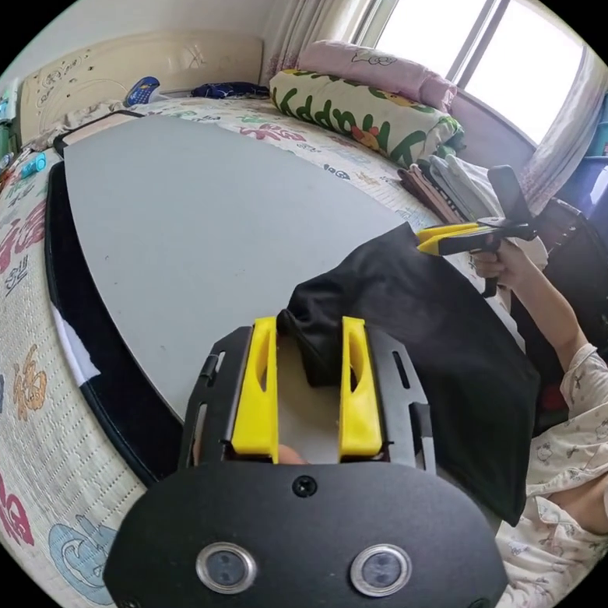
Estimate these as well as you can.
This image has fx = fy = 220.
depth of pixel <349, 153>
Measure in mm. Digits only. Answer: 1486
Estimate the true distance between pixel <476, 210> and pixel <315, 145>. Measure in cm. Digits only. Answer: 123.7
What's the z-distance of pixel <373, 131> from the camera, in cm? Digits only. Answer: 168.0
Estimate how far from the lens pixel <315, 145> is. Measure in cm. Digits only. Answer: 138.4
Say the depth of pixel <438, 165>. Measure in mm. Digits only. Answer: 1239
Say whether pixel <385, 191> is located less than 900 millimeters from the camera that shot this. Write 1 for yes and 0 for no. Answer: 0
